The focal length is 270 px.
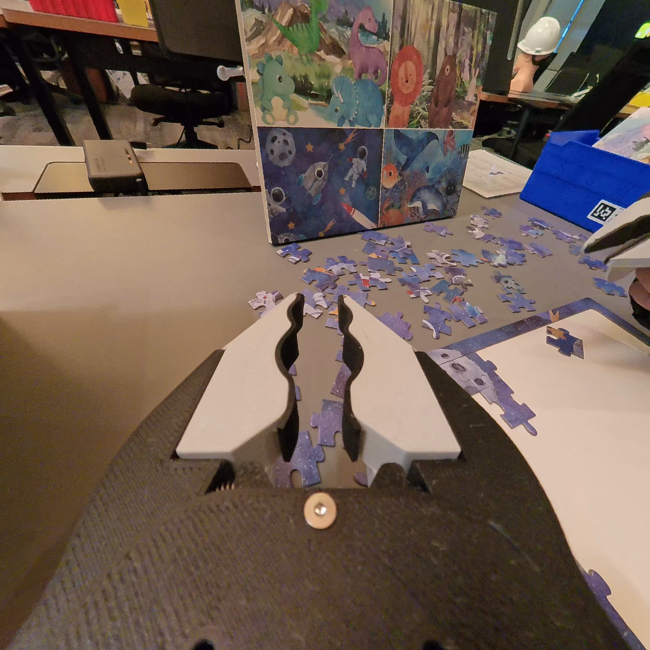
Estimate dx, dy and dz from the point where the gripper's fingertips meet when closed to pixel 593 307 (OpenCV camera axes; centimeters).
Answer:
(30.6, -0.5, 15.8)

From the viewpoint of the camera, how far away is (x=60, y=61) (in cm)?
246.7

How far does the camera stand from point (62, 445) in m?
0.155

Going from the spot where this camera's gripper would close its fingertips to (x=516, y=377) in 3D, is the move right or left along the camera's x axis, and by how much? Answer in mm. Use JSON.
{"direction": "right", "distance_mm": 161}

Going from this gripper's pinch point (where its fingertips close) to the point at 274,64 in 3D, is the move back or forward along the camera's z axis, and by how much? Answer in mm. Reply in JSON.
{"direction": "forward", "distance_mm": 87}

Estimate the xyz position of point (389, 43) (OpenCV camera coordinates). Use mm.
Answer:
(65, -286, 276)

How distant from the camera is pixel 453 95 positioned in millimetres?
334

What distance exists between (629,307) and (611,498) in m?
0.264

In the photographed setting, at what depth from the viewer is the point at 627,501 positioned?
17.2 centimetres

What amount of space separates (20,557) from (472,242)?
0.483 meters

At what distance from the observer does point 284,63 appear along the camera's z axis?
0.242m

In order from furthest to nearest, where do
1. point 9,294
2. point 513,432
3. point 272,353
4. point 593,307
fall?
1. point 593,307
2. point 9,294
3. point 513,432
4. point 272,353

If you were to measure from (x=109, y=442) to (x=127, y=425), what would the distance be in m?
0.012

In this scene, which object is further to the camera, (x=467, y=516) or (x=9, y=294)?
(x=9, y=294)

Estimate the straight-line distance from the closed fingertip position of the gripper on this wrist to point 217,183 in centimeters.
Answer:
35.5

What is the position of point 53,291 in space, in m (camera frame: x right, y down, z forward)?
(-0.226, -0.027, 0.227)

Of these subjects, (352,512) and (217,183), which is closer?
(352,512)

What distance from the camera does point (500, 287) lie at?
315mm

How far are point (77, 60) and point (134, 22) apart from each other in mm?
278

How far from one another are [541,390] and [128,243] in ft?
1.344

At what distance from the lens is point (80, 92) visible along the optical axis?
2717 mm

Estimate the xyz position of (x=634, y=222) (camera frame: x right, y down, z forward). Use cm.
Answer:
(19.6, -6.5, 17.2)

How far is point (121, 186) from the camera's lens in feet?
1.117

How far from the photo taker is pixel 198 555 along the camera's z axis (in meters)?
0.045

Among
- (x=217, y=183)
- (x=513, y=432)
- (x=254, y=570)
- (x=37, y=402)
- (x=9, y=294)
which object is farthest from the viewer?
(x=217, y=183)

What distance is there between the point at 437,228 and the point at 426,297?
163mm

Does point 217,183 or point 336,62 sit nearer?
point 336,62
